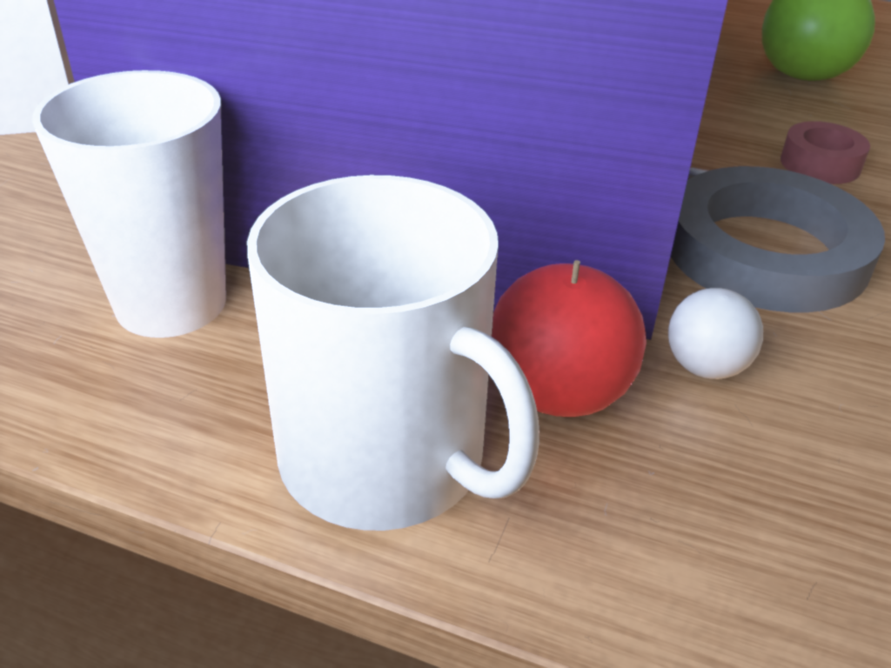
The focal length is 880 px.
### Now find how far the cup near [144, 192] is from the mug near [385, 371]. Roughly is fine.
Straight-line distance, the mug near [385, 371] to the cup near [144, 192]: 15 cm.

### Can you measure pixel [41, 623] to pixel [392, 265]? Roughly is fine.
The direct distance between pixel [41, 623] and pixel [392, 265] works out to 109 cm.

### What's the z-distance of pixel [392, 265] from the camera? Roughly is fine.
In this image, the depth of pixel [392, 265] is roughly 37 cm.

